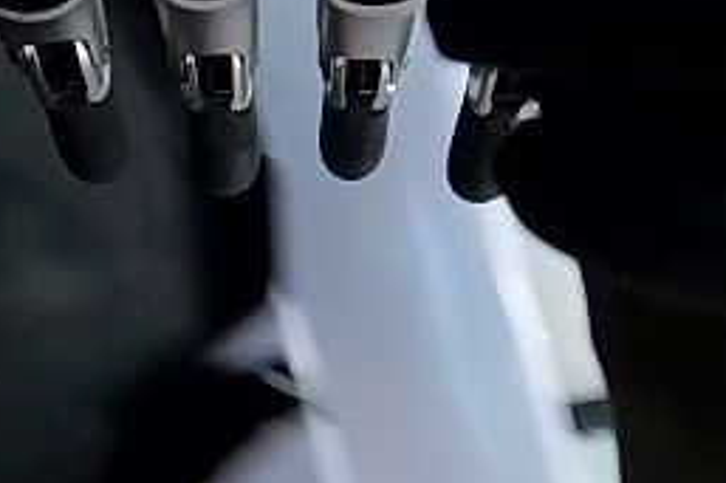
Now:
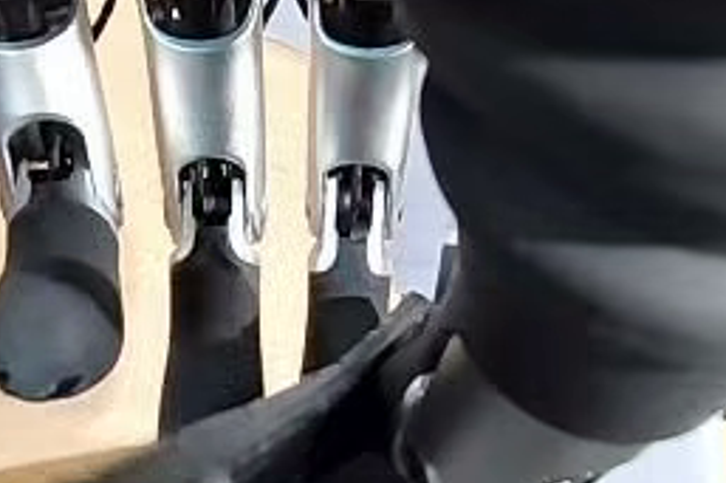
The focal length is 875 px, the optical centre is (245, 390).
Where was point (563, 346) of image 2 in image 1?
on the gripper
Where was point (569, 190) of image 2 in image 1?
on the gripper
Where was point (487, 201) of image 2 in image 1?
on the gripper
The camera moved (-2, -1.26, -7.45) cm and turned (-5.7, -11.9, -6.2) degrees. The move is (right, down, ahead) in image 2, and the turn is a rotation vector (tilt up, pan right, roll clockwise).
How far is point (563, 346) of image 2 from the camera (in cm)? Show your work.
Same point in image 1: it moves with the camera, so can't triangulate
Depth by eye ≈ 7.6 cm
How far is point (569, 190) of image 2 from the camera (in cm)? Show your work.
Same point in image 1: it moves with the camera, so can't triangulate
Depth by eye ≈ 6.6 cm
